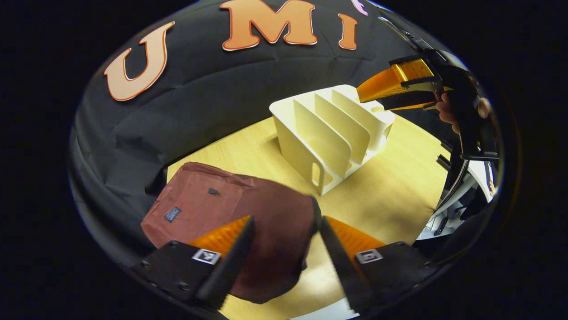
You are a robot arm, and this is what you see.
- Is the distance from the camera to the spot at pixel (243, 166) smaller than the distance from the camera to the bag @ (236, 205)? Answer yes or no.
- no
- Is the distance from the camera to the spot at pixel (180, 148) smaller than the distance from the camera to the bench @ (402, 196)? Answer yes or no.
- no
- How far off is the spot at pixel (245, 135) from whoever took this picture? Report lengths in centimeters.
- 59.4 cm or so.
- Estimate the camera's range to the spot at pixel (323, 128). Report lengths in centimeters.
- About 34.4 cm from the camera.
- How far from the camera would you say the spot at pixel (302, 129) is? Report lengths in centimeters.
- Depth: 44.8 cm.
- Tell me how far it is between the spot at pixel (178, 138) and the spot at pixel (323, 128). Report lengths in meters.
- About 0.527 m, straight-line.
